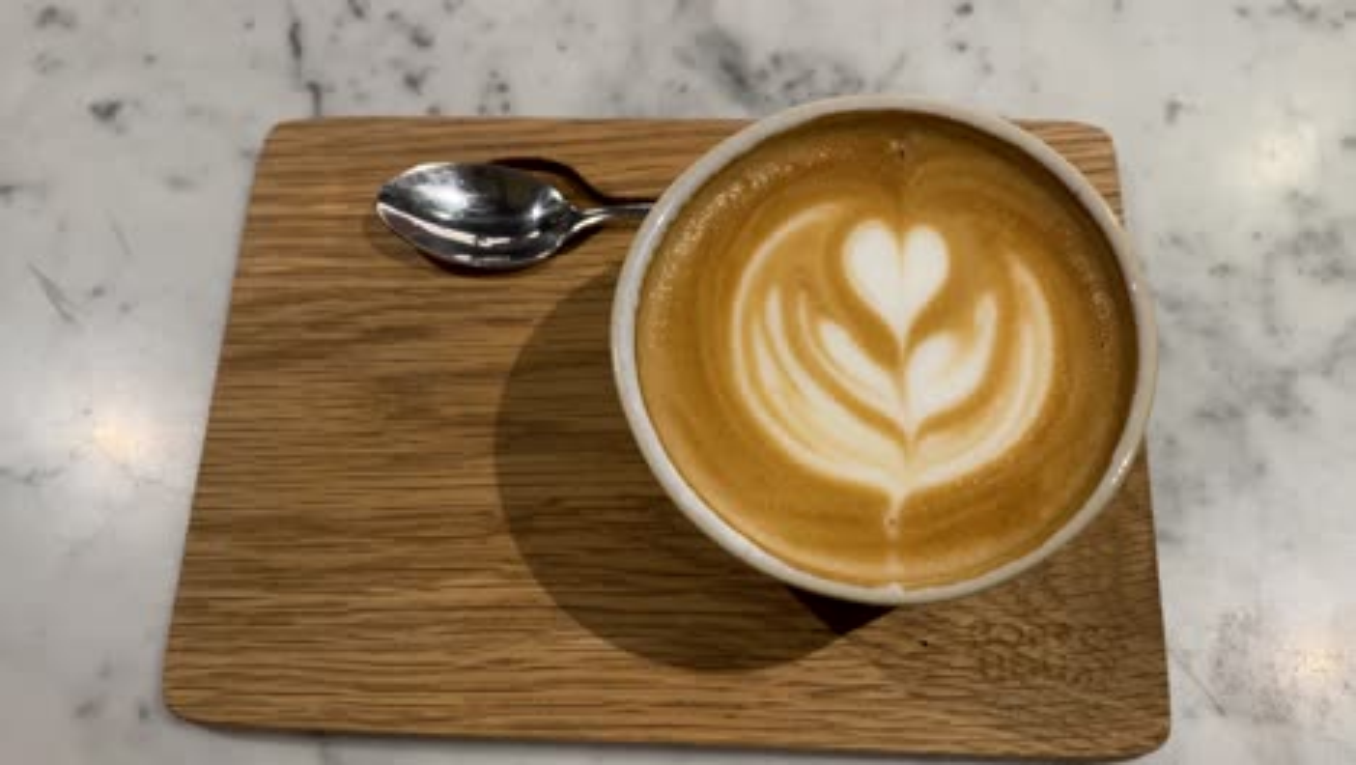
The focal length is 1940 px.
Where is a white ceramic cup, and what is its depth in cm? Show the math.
Position in the image: (734, 537)
Edges: (612, 340), (1157, 352)
Size in the image = √((1157 - 612)² + (352 - 340)²) = 545 px
Physical size ≈ 10.3 cm
Depth = focal length · physical size / size in the image = 1940 · 10.3 / 545 = 36.7 cm
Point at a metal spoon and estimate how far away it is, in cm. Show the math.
Position in the image: (488, 215)
Edges: (378, 207), (644, 215)
Size in the image = √((644 - 378)² + (215 - 207)²) = 266 px
Physical size ≈ 5.6 cm
Depth = focal length · physical size / size in the image = 1940 · 5.6 / 266 = 40.8 cm
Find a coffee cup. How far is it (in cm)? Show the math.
Position in the image: (885, 346)
Edges: (618, 294), (1151, 398)
Size in the image = √((1151 - 618)² + (398 - 294)²) = 543 px
Physical size ≈ 10.1 cm
Depth = focal length · physical size / size in the image = 1940 · 10.1 / 543 = 36.1 cm
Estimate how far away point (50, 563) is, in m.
0.405
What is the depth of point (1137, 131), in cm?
43.3
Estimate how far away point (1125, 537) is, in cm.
37.5
